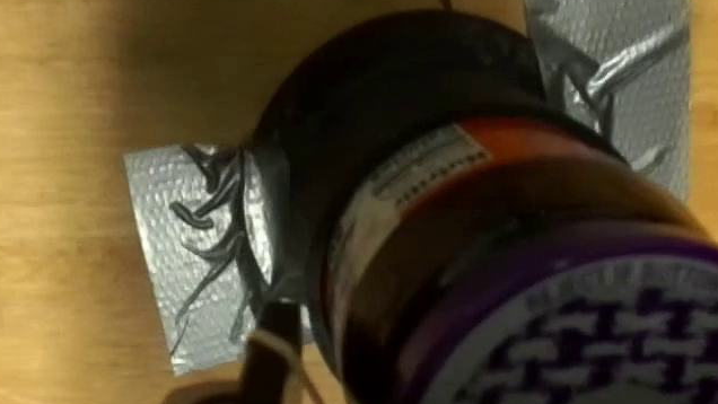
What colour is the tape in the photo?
The tape is silver-grey.
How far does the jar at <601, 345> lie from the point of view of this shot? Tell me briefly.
Depth: 116 mm.
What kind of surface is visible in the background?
It is a light brown surface that looks like wood.
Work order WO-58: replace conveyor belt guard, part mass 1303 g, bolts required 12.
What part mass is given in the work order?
The work order gives a part mass of 1303 g.
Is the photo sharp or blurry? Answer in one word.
Blurry
